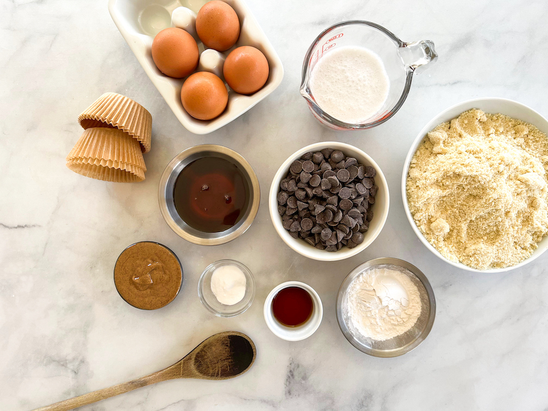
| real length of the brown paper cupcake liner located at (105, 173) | 74 millimeters |
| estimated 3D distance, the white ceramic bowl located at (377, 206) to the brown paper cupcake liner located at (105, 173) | 254 millimeters |
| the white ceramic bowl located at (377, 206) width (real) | 106 millimeters |
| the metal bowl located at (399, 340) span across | 93 millimeters |
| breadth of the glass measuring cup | 93 millimeters |
